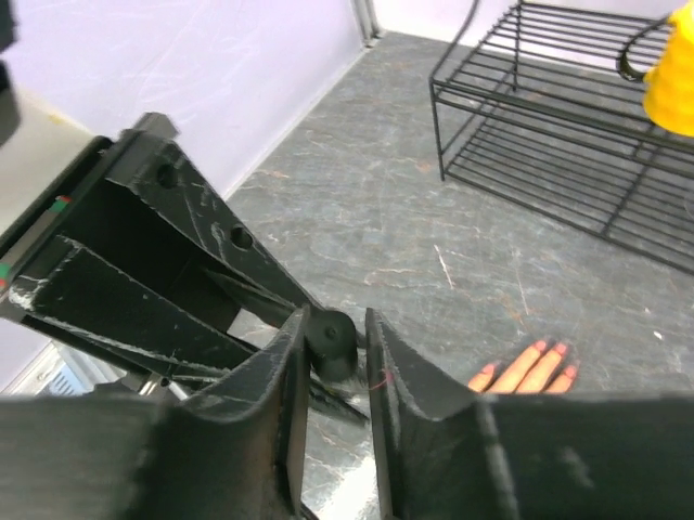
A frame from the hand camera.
Let me know the depth of pixel (315, 229). A rough figure will do. 622 millimetres.
Which one is closer to the lens, pixel (16, 280) or pixel (459, 174), in this image? Pixel (16, 280).
Need the farther of pixel (400, 482) and pixel (119, 82) from the camera. Pixel (119, 82).
Is pixel (501, 207) or is pixel (441, 365) the farther one from the camera? Pixel (501, 207).
In the actual world, pixel (501, 207) is how far from pixel (16, 280)? A rough figure will do. 532 millimetres.
How far is pixel (119, 82) away from pixel (400, 482)? A rough figure will do. 657 millimetres.
